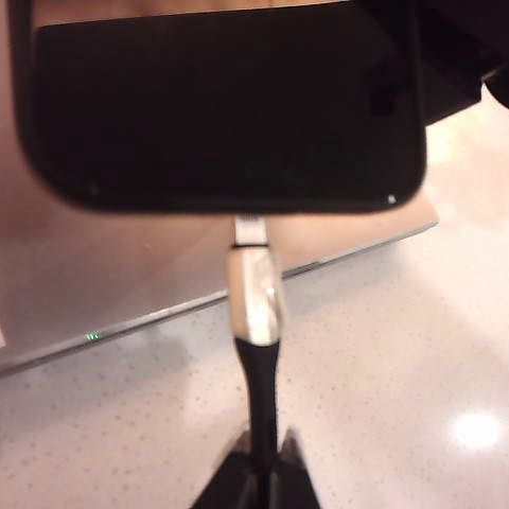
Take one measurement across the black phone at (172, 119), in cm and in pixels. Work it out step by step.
Actual size ≈ 7.4 cm
Edges: (27, 130), (419, 101)
Apparent size = √((419 − 27)² + (130 − 101)²) = 393 px
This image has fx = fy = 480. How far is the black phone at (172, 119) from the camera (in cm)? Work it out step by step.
Depth = focal length × actual size / apparent size = 480 × 7.4 / 393 = 9.0 cm
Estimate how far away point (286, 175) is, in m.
0.085
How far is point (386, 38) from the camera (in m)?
0.102
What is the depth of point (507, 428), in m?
0.270
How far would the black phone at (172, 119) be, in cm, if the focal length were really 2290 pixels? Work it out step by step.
Depth = focal length × actual size / apparent size = 2290 × 7.4 / 393 = 43.1 cm
